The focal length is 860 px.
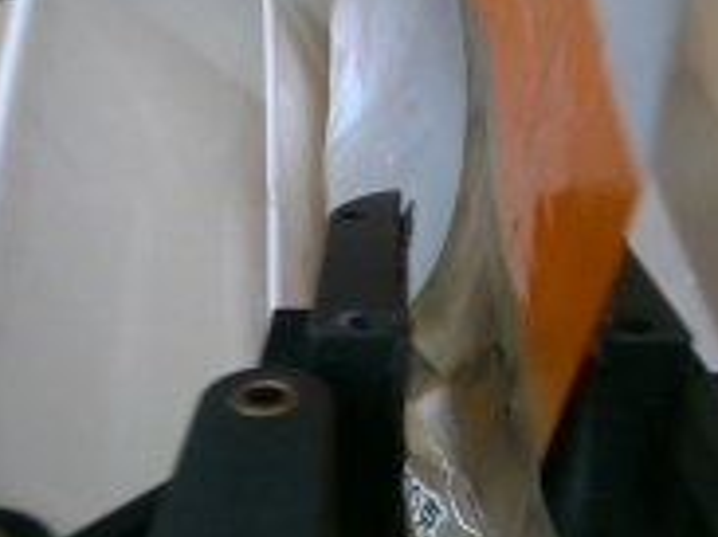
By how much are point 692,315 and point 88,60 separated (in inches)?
5.54

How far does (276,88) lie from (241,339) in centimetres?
6.2

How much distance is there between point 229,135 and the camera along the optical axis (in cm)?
21.8

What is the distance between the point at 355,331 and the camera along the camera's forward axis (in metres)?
0.075

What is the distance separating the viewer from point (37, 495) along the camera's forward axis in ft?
0.416

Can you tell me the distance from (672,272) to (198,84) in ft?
0.399

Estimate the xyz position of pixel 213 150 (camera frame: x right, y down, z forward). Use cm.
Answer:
(-3.6, -3.0, 21.4)

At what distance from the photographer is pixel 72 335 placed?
14.6 centimetres

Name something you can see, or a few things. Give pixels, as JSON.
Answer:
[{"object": "bag", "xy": [508, 84]}]

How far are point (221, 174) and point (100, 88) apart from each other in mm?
46

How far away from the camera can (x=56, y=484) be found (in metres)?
0.132

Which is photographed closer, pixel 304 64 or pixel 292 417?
pixel 292 417

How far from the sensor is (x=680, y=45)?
0.722 ft

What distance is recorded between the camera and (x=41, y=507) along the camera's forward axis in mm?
127

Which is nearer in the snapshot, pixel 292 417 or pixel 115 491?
pixel 292 417

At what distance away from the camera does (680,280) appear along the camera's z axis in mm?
193

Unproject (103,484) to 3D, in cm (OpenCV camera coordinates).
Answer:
(-4.2, 3.5, 14.4)
